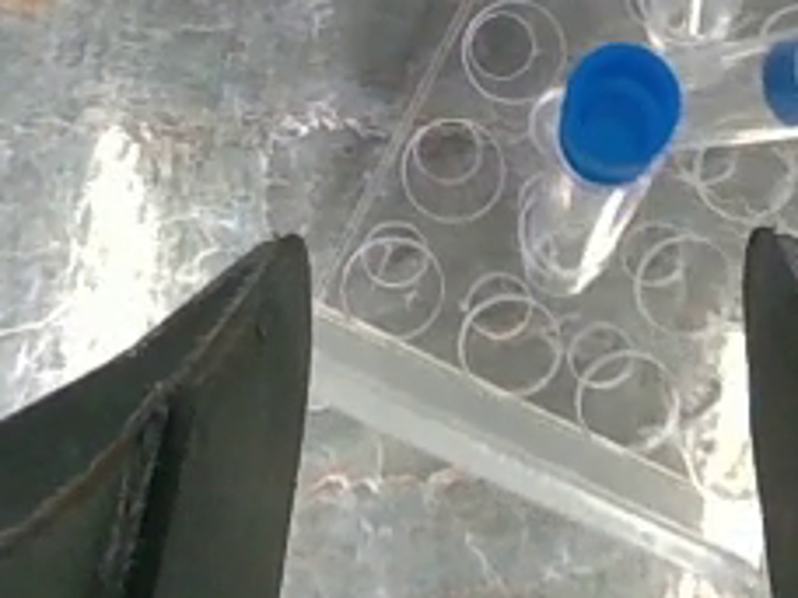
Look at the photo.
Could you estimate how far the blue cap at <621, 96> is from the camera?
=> 14 cm
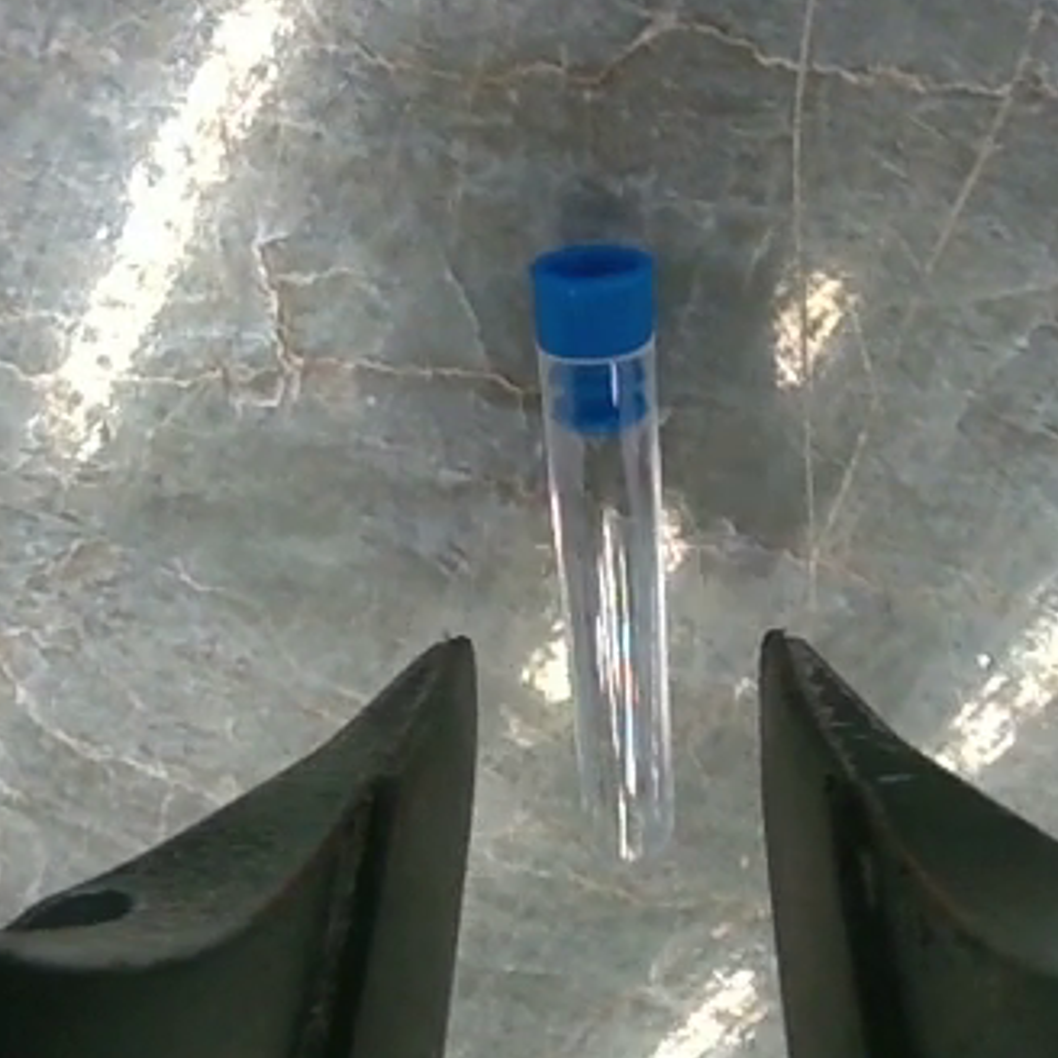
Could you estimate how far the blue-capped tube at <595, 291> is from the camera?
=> 13 cm
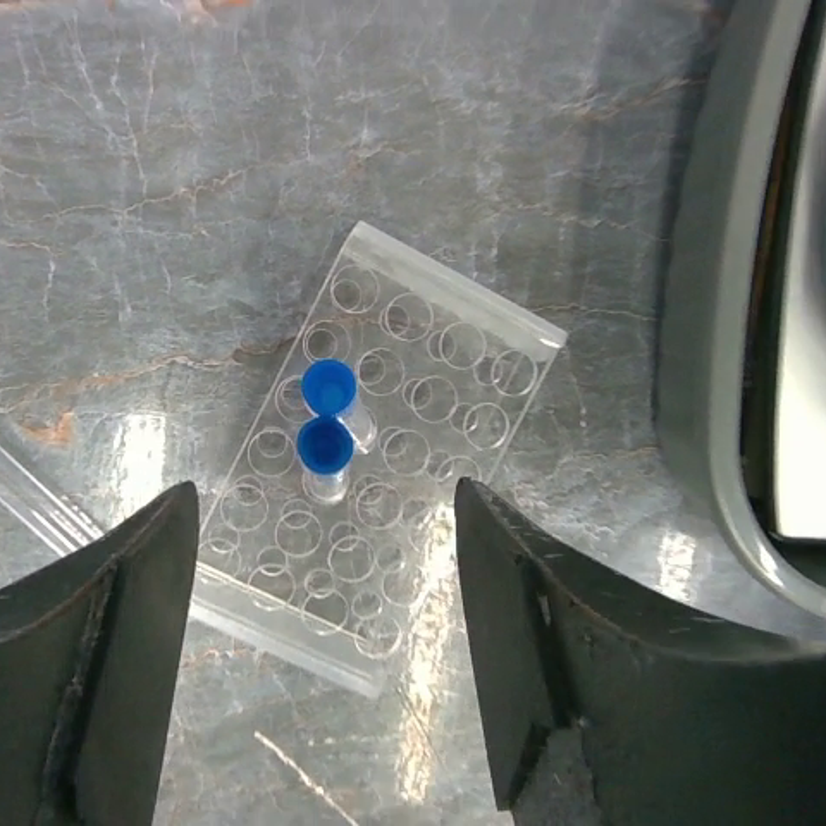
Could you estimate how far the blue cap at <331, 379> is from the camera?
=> 16 cm
